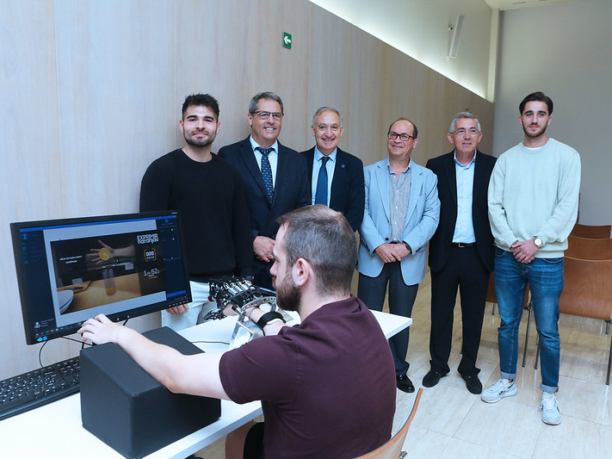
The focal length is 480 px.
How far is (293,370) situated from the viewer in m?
1.07

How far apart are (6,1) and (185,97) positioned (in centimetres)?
96

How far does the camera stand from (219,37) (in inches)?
116

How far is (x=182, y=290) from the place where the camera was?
69.9 inches

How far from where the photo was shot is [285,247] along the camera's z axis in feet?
4.25

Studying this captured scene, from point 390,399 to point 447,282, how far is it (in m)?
2.10

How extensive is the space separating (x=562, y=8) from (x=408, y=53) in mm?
4045

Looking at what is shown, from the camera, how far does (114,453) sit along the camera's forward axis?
1158mm

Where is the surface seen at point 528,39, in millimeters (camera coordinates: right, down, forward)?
(3853, -3300, 8227)

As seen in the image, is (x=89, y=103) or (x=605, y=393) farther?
(x=605, y=393)

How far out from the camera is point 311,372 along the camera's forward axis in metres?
1.07

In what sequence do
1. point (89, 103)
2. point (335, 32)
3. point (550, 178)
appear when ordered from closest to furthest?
1. point (89, 103)
2. point (550, 178)
3. point (335, 32)

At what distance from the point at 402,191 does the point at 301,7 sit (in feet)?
5.33

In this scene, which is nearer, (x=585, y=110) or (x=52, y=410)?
(x=52, y=410)

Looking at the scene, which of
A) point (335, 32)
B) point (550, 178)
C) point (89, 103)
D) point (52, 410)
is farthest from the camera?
point (335, 32)

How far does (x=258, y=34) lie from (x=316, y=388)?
8.96 ft

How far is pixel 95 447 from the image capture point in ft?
3.87

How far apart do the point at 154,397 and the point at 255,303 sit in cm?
60

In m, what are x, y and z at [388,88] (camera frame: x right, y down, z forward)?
(0.85, -1.46, 4.94)

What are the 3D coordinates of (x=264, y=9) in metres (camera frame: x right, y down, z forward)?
(-0.28, -1.48, 3.24)

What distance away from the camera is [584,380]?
3.32m

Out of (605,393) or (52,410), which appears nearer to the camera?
(52,410)

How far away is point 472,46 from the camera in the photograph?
25.2ft
